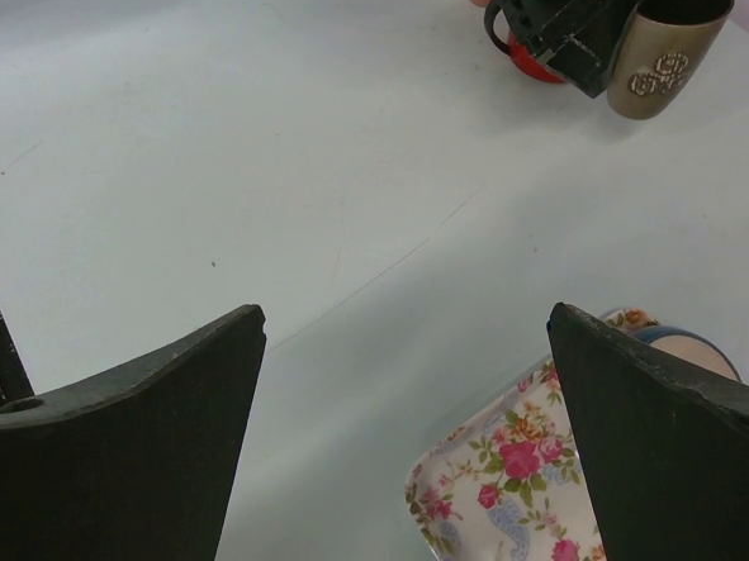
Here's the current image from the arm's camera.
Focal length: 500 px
<question>Is it false that the mug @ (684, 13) sits left of the photo's centre?</question>
<answer>yes</answer>
<question>Which side of the floral tray @ (498, 491) would you tap to send it toward the middle of the picture, right or left?</question>
<answer>right</answer>
<question>Seen from the camera, would moving rightward make the gripper's sideways miss of the mug worse?</question>
<answer>no</answer>
